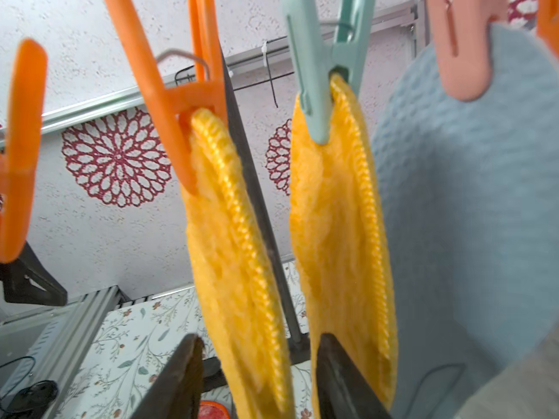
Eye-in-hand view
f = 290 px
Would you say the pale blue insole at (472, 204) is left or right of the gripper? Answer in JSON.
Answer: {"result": "right"}
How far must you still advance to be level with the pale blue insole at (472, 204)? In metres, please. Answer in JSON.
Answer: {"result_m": 0.03}
